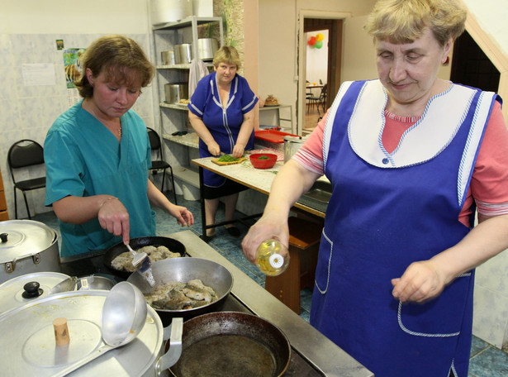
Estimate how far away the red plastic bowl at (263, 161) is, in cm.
328.3
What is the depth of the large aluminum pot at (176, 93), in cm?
509.8
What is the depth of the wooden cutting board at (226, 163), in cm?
352.6
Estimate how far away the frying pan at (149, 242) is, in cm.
140.4
